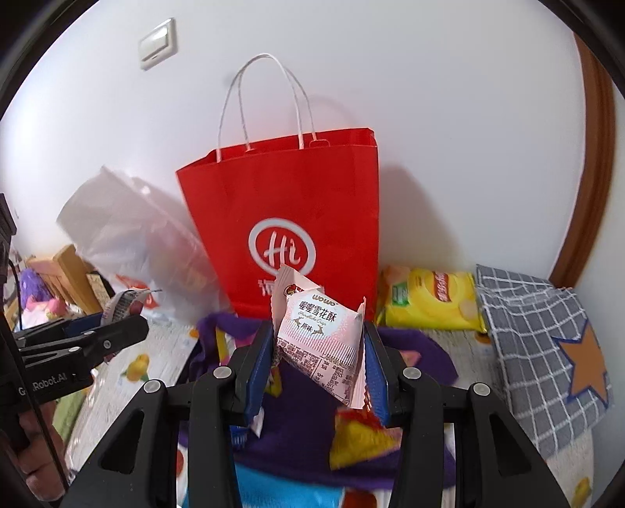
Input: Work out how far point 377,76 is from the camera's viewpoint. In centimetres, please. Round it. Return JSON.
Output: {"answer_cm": 24}
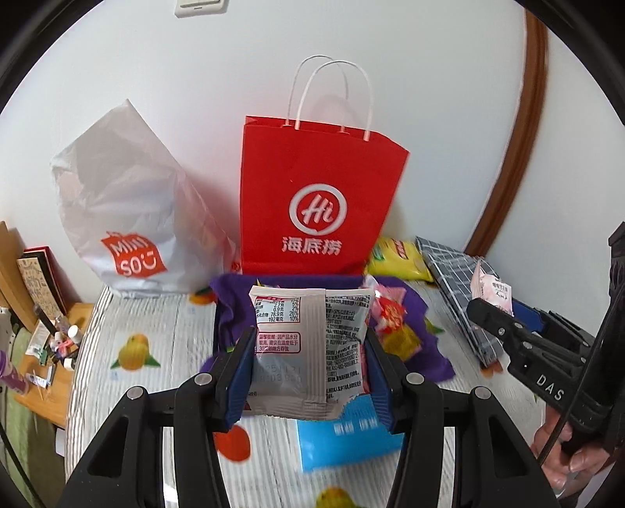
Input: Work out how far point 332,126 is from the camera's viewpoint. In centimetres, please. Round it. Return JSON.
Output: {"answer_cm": 34}
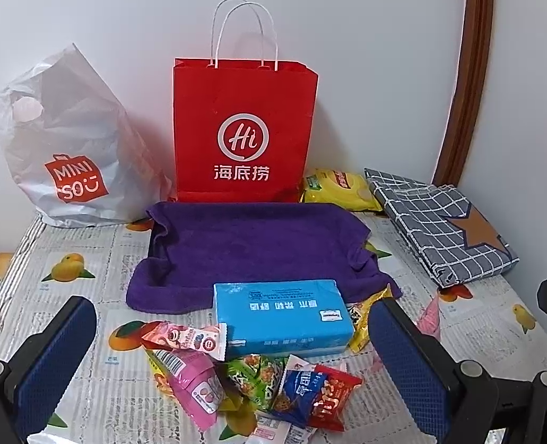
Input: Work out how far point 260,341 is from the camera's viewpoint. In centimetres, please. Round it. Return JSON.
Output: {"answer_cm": 33}
